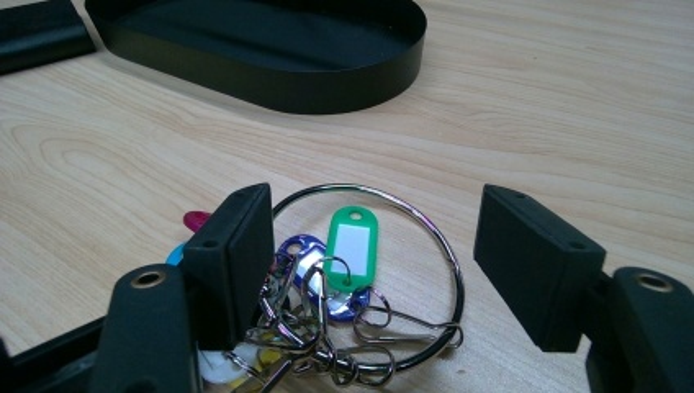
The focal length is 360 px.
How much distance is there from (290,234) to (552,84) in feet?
0.716

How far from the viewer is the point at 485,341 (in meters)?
0.131

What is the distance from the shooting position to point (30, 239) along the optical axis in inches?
6.43

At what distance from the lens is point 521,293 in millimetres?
81

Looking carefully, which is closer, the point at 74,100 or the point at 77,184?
the point at 77,184

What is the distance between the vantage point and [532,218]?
8.0cm

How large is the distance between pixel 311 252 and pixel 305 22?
251mm

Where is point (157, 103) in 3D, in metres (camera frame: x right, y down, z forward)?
(-0.127, -0.062, 0.239)

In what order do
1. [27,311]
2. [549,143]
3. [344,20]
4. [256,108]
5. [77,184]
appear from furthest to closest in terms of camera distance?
1. [344,20]
2. [256,108]
3. [549,143]
4. [77,184]
5. [27,311]

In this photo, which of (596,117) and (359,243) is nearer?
(359,243)

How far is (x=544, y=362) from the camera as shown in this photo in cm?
12.6

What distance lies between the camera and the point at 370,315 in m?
0.137

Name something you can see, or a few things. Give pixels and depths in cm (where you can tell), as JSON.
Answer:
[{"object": "black oval tray", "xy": [328, 81], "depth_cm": 21.1}, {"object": "large metal key ring", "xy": [447, 246]}]

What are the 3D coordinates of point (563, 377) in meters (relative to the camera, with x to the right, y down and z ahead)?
(0.076, 0.063, 0.123)

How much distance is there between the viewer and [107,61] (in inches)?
11.02

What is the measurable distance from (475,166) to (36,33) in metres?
0.333

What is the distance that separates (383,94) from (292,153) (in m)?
0.075

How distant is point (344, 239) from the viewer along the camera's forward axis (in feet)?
0.511
